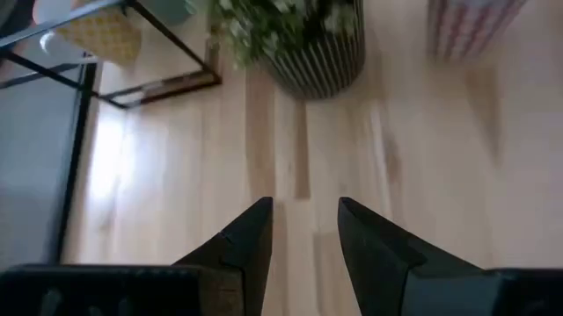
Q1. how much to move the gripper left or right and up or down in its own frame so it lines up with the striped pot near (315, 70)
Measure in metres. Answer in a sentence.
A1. Aligning the claw with the striped pot near (315, 70) in the gripper's frame takes 0.022 metres right and 0.043 metres up.

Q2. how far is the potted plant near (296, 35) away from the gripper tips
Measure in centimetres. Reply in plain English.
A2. Straight-line range from the fingertips to the potted plant near (296, 35): 17.3 centimetres.

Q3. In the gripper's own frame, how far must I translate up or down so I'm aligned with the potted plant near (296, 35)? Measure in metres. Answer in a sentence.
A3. The up/down move of the end effector in its own frame that lines it up with the potted plant near (296, 35) is 0.073 metres up.

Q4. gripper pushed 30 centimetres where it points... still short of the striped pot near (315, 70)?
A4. no

